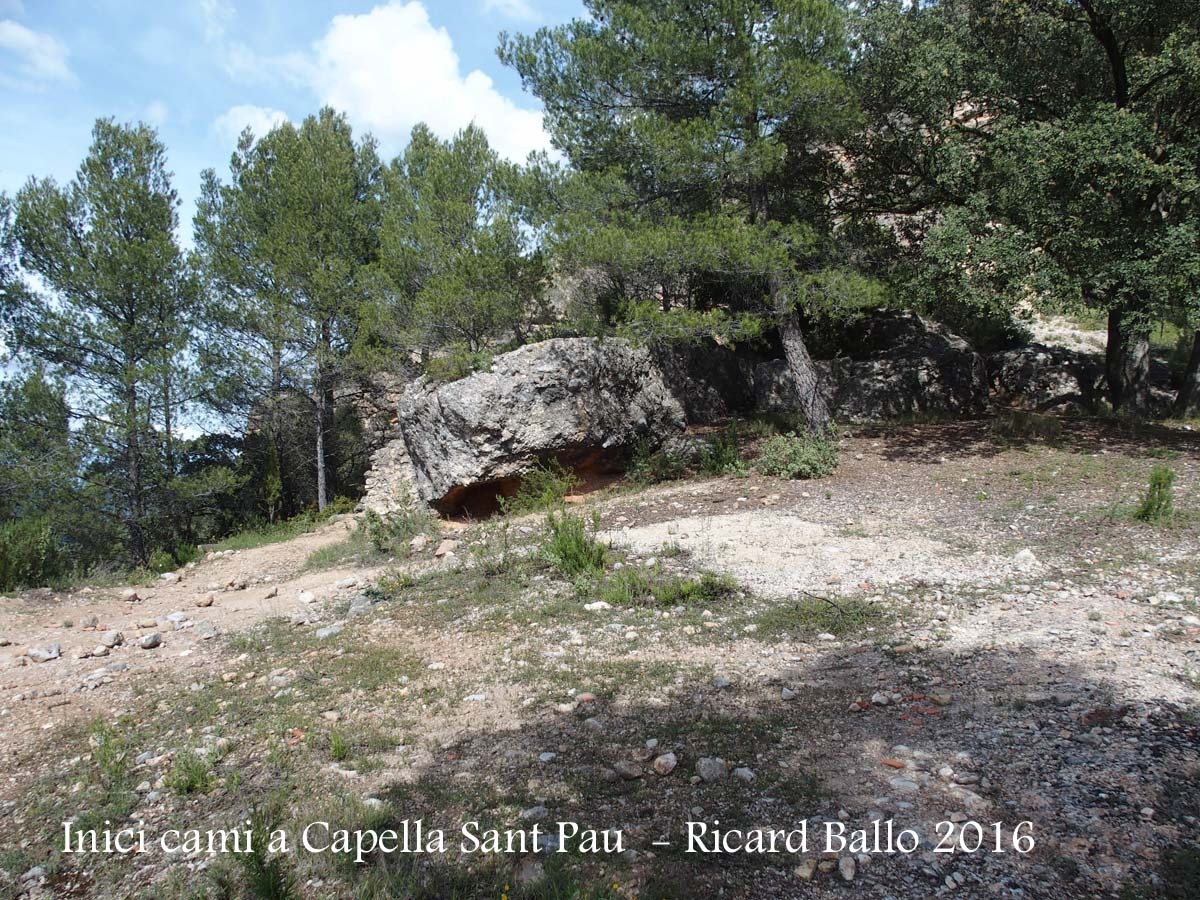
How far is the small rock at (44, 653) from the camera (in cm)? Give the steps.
Opposite edges: (26, 656), (61, 650)
Physical size ~ 29.6 cm
Apparent size = sqrt((61 - 26)**2 + (656 - 650)**2) = 36 px
Focal length ~ 720 px
Depth = focal length * physical size / apparent size = 720 * 29.6 / 36 = 592.0 cm
